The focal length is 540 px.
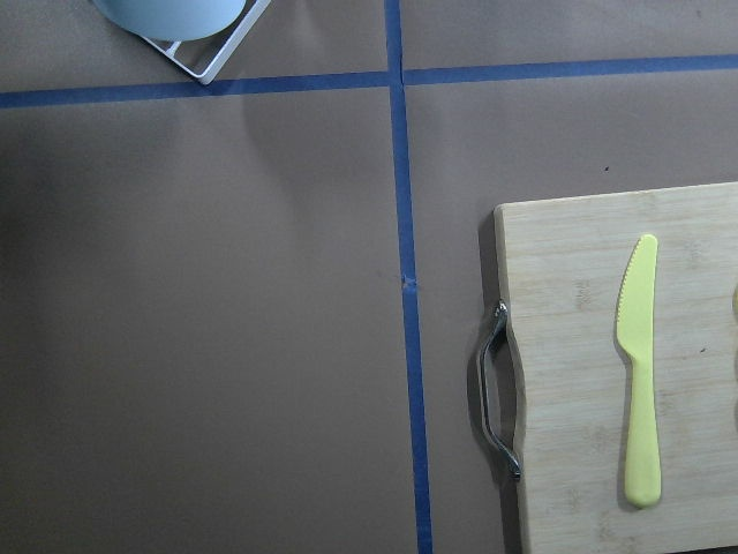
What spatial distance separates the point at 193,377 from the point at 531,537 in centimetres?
23.6

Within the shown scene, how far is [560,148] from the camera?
350 mm

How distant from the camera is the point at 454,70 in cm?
34.6

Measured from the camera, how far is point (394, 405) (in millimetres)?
348

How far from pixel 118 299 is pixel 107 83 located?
13.5 cm

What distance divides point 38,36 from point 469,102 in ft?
0.900

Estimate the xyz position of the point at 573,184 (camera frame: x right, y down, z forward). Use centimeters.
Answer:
(13.3, -6.3, 35.0)

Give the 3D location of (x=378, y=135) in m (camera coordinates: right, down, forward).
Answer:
(0.006, -0.093, 0.344)

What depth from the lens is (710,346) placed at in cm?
34.1

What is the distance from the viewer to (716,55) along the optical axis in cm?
35.3

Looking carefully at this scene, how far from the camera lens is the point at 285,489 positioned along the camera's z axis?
34.5 centimetres

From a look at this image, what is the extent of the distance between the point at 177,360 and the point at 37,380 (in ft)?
0.286

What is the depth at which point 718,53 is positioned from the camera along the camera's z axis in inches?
13.90

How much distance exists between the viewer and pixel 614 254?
337 mm

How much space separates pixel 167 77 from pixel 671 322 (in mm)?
353

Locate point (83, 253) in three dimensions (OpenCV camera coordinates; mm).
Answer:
(-179, -17, 336)

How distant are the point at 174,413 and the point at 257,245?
119 mm

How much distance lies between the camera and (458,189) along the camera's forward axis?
0.347 metres
